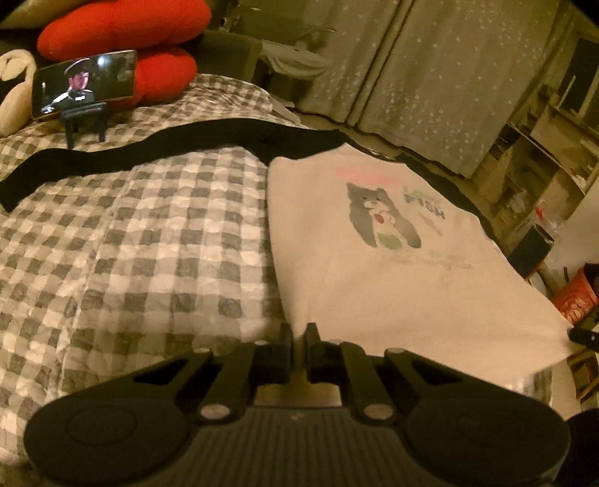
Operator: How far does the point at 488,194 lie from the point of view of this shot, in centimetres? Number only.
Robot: 193.8
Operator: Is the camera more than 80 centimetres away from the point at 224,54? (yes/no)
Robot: No
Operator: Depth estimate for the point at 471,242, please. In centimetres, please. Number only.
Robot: 36.1
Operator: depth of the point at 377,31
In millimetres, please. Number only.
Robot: 1277
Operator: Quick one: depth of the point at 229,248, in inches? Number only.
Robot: 8.8
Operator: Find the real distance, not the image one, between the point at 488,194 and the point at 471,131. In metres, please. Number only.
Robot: 0.576
